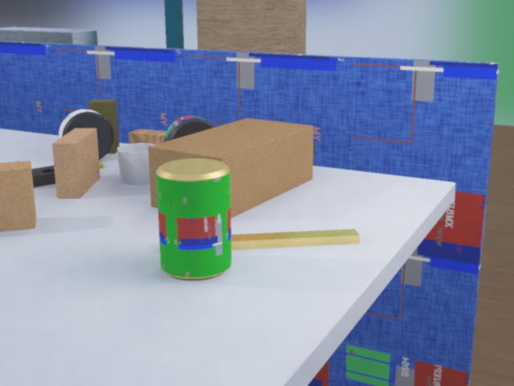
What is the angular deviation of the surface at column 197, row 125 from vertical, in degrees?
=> 1
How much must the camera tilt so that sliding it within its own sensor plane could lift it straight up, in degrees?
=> 17
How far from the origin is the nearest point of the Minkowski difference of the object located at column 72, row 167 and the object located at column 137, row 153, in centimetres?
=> 3
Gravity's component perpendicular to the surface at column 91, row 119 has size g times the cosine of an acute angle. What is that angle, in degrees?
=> 89
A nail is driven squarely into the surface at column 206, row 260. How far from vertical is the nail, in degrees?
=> 90
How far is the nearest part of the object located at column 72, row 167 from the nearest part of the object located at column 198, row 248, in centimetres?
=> 27
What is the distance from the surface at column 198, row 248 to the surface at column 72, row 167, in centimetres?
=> 34
